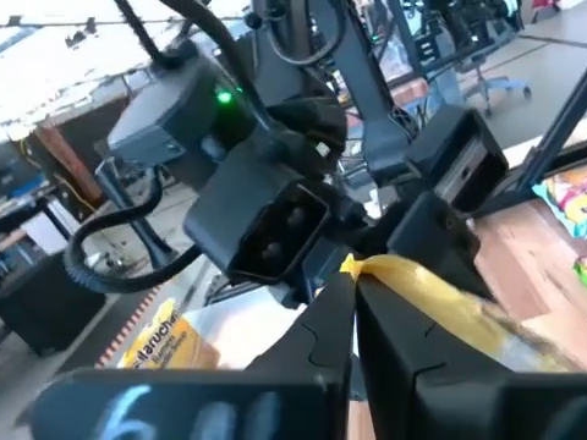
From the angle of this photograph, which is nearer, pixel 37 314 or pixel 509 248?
pixel 509 248

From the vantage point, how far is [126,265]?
3.941 meters

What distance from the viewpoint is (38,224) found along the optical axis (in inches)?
154.98

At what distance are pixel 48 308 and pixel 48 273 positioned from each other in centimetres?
27.7

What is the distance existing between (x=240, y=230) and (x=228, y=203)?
0.013m

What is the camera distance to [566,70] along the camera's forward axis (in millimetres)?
2988

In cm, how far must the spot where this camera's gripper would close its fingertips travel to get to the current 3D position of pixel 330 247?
7.6

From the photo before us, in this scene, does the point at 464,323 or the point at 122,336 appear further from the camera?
the point at 122,336

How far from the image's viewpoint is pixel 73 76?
5.103 metres

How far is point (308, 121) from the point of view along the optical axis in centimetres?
24.2

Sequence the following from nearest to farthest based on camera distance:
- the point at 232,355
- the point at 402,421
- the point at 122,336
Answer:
1. the point at 402,421
2. the point at 232,355
3. the point at 122,336

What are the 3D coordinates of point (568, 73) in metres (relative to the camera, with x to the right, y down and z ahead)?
(2.154, -1.149, 2.943)

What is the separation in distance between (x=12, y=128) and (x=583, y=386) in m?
5.827

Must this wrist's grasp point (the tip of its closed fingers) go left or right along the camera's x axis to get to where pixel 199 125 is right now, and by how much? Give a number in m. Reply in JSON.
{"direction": "left", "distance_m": 0.062}

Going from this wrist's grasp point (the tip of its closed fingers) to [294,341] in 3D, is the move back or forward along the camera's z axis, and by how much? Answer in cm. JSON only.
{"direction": "back", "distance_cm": 4.2}

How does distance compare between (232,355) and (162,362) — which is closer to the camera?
(162,362)

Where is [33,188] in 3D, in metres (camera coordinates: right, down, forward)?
(-2.470, -0.297, 3.938)

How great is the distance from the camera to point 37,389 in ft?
8.922

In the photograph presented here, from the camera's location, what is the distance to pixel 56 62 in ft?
16.300

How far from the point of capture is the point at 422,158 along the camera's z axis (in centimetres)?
17.4

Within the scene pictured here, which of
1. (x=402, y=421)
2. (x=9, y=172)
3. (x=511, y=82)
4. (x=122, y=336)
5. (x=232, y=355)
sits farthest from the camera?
(x=9, y=172)

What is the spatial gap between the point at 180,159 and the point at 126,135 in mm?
26

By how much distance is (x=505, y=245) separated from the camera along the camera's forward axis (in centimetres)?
46.7

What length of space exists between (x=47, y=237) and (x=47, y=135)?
1.652 m

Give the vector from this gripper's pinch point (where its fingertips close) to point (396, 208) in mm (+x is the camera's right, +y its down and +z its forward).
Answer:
(30, -25, 71)

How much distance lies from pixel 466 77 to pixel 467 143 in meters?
3.761

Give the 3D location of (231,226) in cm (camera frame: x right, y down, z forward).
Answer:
(-2.5, 0.3, 16.2)
